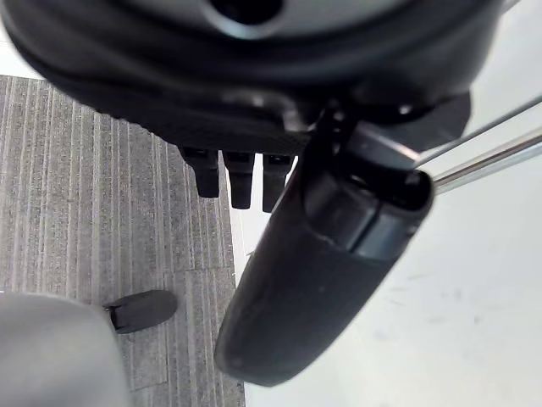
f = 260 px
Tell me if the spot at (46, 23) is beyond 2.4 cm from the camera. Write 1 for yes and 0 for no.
1

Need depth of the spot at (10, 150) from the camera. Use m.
~0.519 m

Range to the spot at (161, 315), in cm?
~52.9 cm

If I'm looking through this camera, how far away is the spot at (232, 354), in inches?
~3.1 in

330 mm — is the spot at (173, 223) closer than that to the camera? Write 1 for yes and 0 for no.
0

